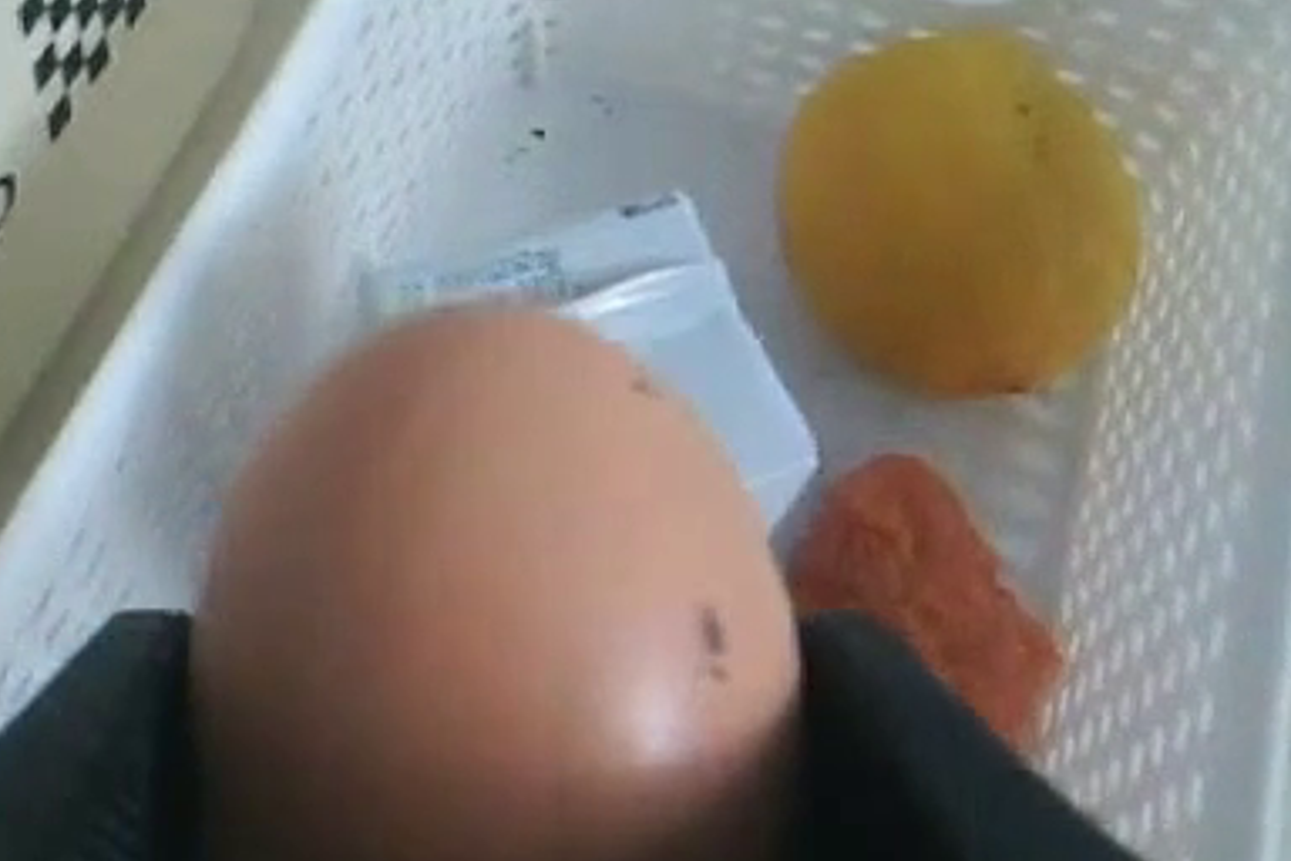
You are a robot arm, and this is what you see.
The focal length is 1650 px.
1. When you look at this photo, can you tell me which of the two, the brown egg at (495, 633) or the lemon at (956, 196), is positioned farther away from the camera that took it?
Farther: the lemon
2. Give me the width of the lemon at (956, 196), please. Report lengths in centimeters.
That'd be about 5.9 cm.
